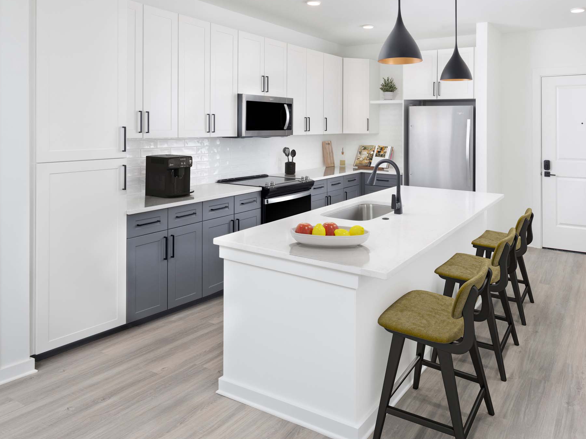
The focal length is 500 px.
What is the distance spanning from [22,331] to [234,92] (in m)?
2.73

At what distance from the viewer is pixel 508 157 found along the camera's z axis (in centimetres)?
617

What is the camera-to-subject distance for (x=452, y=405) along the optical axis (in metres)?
2.06

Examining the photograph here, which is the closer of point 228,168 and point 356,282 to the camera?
point 356,282

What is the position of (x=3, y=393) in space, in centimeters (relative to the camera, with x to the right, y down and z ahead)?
(-155, 93, 278)

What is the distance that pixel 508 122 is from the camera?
6.13 metres

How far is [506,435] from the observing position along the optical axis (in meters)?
2.32

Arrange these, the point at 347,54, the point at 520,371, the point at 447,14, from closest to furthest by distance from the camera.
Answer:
the point at 520,371 → the point at 447,14 → the point at 347,54

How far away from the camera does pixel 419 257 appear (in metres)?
2.56

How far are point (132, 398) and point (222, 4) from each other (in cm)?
365

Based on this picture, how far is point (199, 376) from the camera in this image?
116 inches

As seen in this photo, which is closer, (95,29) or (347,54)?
(95,29)

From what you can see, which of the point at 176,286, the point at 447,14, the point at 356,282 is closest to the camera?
the point at 356,282

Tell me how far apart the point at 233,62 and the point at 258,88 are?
439 mm

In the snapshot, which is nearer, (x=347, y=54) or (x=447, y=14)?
(x=447, y=14)

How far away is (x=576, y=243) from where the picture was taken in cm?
588

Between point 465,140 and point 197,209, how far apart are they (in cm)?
332

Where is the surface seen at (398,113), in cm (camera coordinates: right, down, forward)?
(141, -141, 666)

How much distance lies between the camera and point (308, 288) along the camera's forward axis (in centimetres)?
237

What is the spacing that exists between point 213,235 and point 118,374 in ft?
4.91

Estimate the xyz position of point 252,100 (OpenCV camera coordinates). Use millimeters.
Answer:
(-383, -1152, 4862)

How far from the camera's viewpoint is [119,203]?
3447 millimetres

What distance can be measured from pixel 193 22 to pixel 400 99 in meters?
3.19
